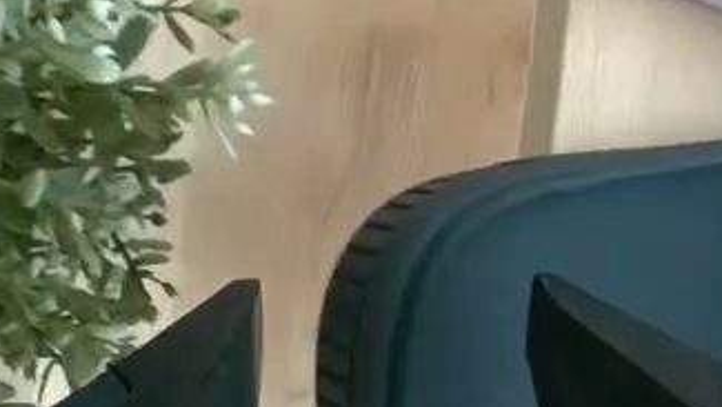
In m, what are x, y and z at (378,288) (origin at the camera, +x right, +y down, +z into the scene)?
(0.003, 0.014, 0.122)

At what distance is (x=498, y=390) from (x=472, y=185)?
0.037 m

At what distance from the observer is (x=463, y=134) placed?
1.042ft

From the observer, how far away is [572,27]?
15.1 centimetres

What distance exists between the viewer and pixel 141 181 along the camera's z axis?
0.127 m

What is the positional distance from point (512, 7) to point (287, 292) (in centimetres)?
15.9

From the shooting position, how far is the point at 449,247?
4.85 inches

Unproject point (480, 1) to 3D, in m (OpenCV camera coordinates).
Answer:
(0.052, -0.088, 0.315)

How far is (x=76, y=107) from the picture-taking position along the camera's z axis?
10.8 cm

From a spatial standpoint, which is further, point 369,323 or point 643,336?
point 369,323

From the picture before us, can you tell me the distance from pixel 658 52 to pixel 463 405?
0.296ft

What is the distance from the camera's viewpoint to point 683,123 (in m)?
0.164

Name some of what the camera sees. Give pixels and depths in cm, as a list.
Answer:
- black slide (720, 252): 15.4 cm
- shelf (654, 70): 16.0 cm

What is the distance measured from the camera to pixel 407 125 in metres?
0.307

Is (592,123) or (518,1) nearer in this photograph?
(592,123)

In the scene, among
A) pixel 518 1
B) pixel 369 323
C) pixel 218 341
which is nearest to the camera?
pixel 218 341

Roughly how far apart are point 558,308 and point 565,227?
0.148 ft

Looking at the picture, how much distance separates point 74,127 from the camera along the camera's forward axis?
0.367 feet
